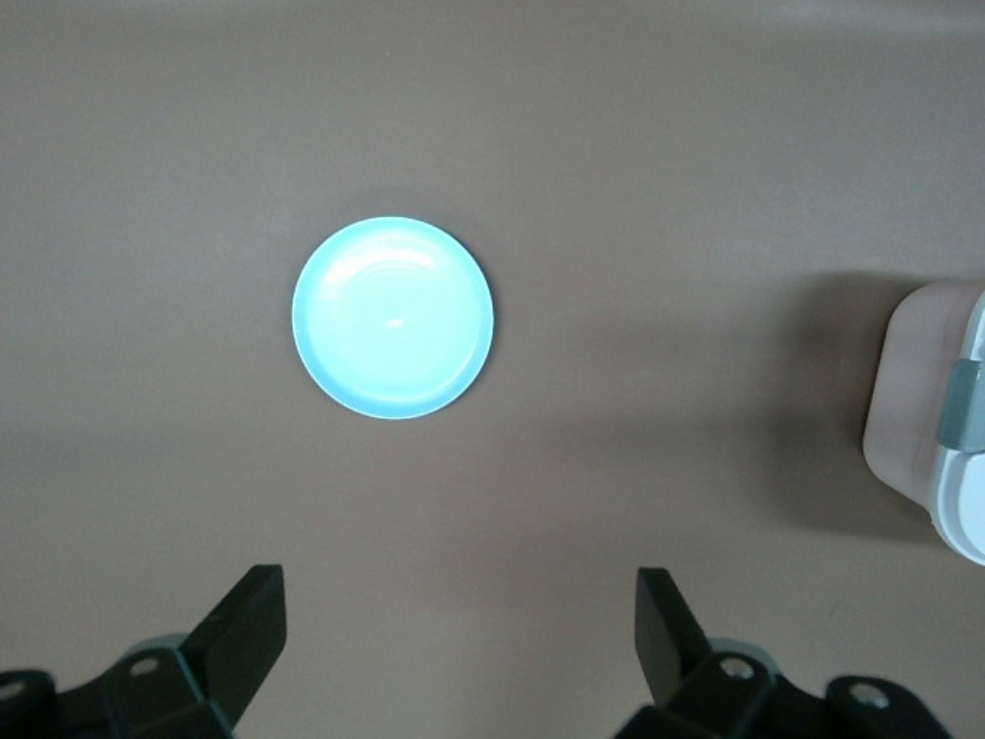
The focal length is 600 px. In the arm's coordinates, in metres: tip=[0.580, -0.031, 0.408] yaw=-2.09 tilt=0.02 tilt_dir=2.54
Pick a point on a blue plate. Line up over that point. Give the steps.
Blue plate: pixel (391, 317)
Going straight down, the gripper lands at: (488, 393)
Offset right in the image ~ -0.088 m
Offset up in the image ~ 0.074 m
Image right, in the arm's axes = (cos(yaw), sin(yaw)) = (cos(-2.09), sin(-2.09)) = (-0.496, -0.868)
Image up, in the arm's axes = (-sin(yaw), cos(yaw)) = (0.868, -0.496)
Move = offset right * image right + offset up * image up = -0.088 * (-0.496, -0.868) + 0.074 * (0.868, -0.496) = (0.108, 0.040) m
New position = tip + move = (0.580, -0.031) + (0.108, 0.040) = (0.688, 0.009) m
Distance to move = sqrt(0.108**2 + 0.040**2) = 0.115 m
Lined up to begin with (within 0.02 m)? 0.115 >= 0.02, so no
